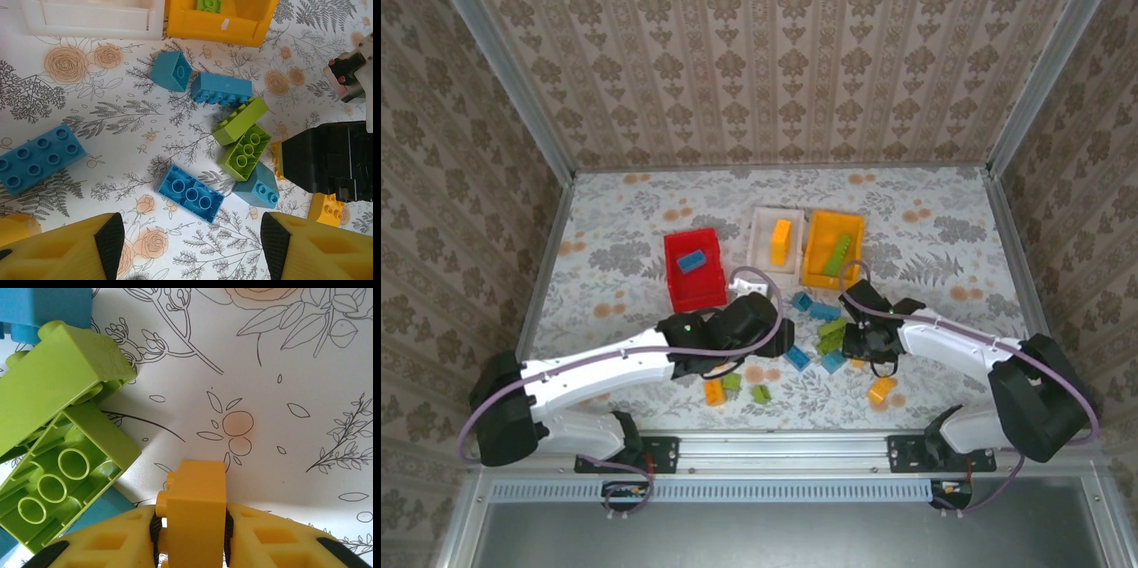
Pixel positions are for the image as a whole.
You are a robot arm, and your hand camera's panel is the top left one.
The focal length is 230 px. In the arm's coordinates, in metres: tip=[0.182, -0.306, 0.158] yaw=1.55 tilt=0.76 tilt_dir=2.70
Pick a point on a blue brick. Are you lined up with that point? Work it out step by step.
Blue brick: pixel (190, 193)
Going straight down, the gripper lands at: (140, 206)
Gap right in the image: about 0.047 m
Gap up in the image: about 0.012 m
Image right, in the arm's axes = (cos(yaw), sin(yaw)) = (cos(1.55), sin(1.55)) = (0.021, 1.000)
Image up, in the arm's axes = (-sin(yaw), cos(yaw)) = (-1.000, 0.021)
Move = gap right * image right + gap up * image up = 0.047 * (0.021, 1.000) + 0.012 * (-1.000, 0.021) = (-0.011, 0.047) m
Target = tip + move = (0.182, -0.306) + (-0.011, 0.047) = (0.171, -0.259) m
Length of the move = sqrt((-0.011)^2 + 0.047^2) = 0.048 m
Lined up (within 0.02 m)? 0.048 >= 0.02, so no
